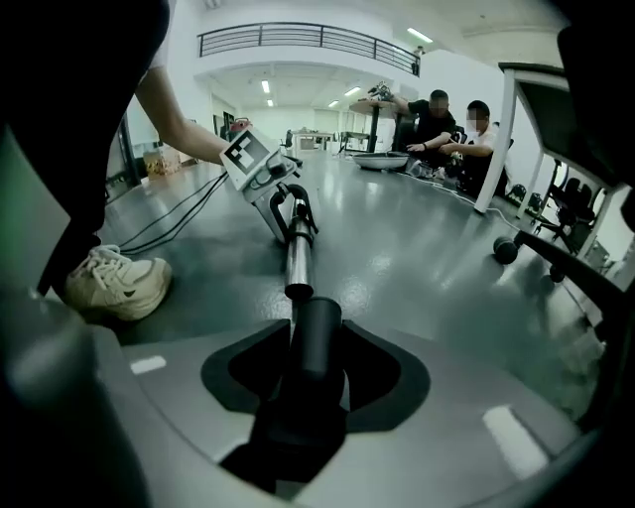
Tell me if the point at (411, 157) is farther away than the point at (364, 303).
yes
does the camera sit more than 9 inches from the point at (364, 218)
yes
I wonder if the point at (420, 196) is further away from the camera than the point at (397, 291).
yes
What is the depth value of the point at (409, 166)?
Looks like 38.0 inches.
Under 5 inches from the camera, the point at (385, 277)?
no
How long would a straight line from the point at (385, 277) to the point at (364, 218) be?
Roughly 7.9 inches.
